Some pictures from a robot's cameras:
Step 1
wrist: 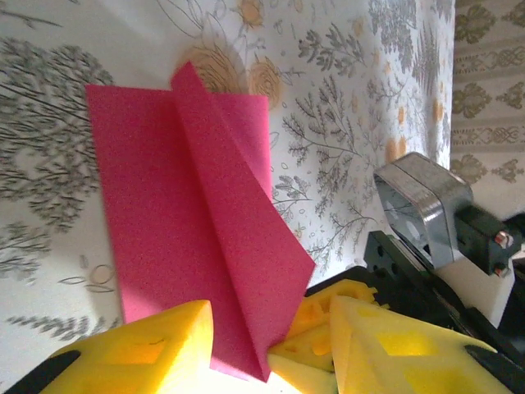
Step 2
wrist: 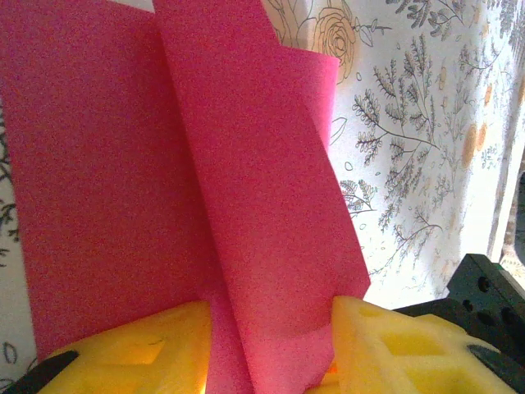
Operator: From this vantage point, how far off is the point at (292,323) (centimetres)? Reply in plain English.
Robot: That's 9.7 cm.
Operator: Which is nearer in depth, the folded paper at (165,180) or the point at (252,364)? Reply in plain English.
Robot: Should be the folded paper at (165,180).
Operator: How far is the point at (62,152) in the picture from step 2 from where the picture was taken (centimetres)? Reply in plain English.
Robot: Maybe 6.2 cm.
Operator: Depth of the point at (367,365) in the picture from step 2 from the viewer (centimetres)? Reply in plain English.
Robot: I'd say 6.2 cm.
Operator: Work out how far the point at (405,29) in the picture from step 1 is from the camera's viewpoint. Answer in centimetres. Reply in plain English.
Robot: Estimated at 36.5 cm.
